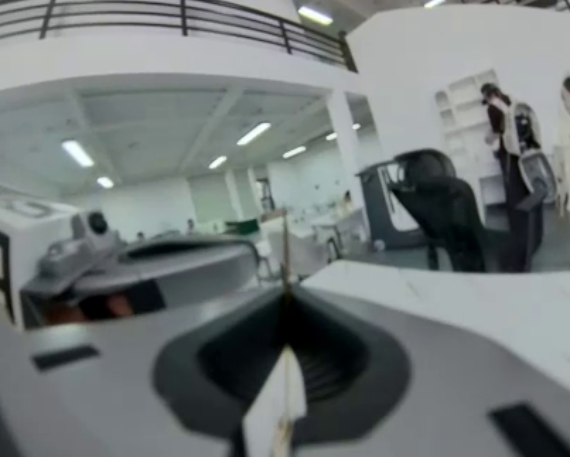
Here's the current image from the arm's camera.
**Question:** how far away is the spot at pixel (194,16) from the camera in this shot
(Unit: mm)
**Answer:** Approx. 1637 millimetres.

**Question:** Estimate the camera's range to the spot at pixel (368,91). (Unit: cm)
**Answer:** Approx. 299.4 centimetres.

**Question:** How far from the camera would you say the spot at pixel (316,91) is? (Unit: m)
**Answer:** Approx. 2.623 metres.

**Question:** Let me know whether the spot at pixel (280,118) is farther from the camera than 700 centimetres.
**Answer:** No.

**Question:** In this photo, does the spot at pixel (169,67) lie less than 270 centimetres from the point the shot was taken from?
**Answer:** Yes.

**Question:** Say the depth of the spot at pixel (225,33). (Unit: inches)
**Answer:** Approx. 73.5 inches.

